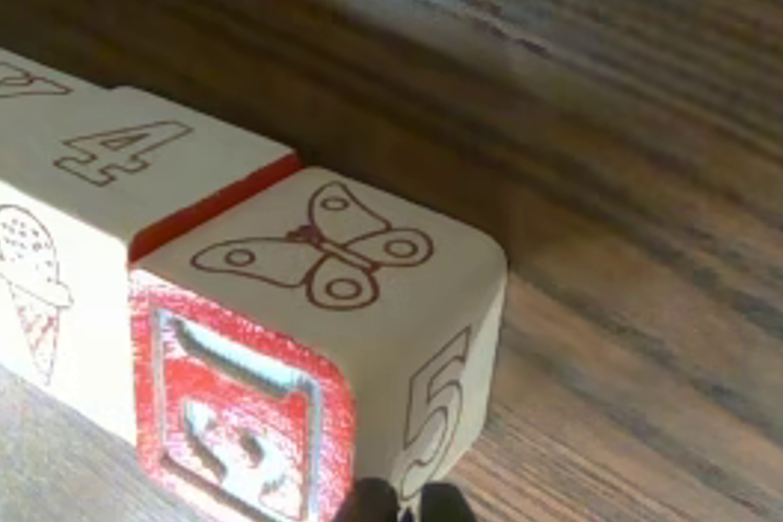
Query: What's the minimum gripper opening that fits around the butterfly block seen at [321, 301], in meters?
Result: roughly 0.046 meters
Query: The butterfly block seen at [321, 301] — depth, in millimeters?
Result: Maybe 97 millimeters.
